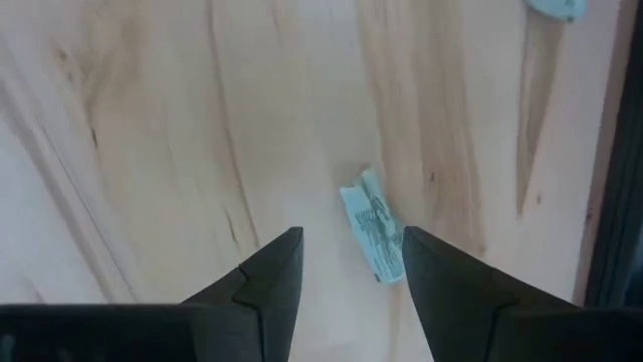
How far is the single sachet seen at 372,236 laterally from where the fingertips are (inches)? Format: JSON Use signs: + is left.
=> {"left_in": -0.5}
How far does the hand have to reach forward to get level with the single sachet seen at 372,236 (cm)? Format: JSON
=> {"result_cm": 3.1}
